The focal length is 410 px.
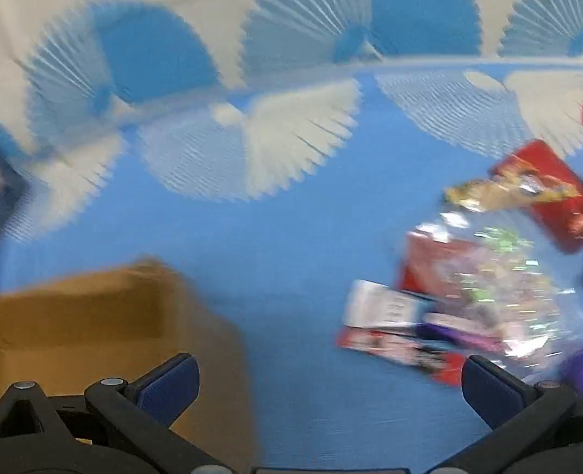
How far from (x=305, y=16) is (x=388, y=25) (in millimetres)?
90

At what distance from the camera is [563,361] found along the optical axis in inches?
9.82

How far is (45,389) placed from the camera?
1.012 ft

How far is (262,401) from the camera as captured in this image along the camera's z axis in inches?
11.79

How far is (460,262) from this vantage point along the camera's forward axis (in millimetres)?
302

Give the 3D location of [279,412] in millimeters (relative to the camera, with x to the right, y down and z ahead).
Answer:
(-12, 135, 292)

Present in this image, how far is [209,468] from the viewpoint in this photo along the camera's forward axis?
61mm

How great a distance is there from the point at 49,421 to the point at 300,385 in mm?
248

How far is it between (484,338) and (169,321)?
0.225 metres

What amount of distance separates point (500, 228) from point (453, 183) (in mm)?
64

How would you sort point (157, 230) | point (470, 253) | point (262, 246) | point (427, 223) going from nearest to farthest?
point (470, 253) < point (427, 223) < point (262, 246) < point (157, 230)

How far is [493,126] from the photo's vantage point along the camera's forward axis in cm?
37.1

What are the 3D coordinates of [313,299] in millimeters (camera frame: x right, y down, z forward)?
(18, 52, 331)

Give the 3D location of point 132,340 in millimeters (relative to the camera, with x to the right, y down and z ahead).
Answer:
(-135, 85, 315)

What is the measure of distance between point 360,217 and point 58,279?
9.98 inches

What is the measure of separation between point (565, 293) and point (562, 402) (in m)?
0.259

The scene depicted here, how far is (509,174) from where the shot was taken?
0.332 meters

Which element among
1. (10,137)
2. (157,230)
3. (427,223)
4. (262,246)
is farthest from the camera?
(10,137)

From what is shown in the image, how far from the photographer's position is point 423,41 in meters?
0.400

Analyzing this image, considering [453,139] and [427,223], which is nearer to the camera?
[427,223]

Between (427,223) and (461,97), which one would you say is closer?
(427,223)

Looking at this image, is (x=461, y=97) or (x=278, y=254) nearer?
(x=278, y=254)

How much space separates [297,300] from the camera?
1.098 ft
